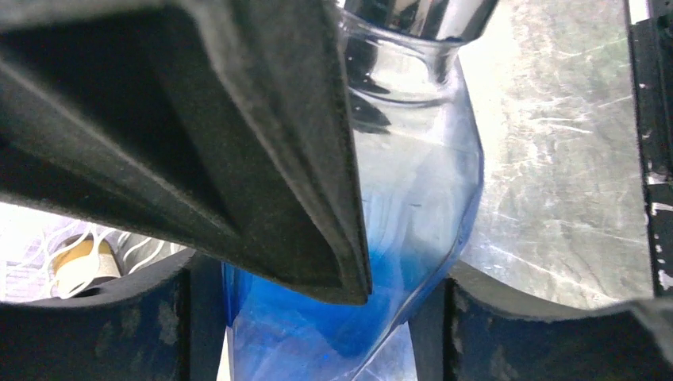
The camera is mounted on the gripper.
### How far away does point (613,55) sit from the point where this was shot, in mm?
239 mm

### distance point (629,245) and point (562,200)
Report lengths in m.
0.04 m

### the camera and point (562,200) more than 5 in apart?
yes

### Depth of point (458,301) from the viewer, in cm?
7 cm

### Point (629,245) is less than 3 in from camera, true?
no

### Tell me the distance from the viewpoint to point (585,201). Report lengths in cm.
22 cm

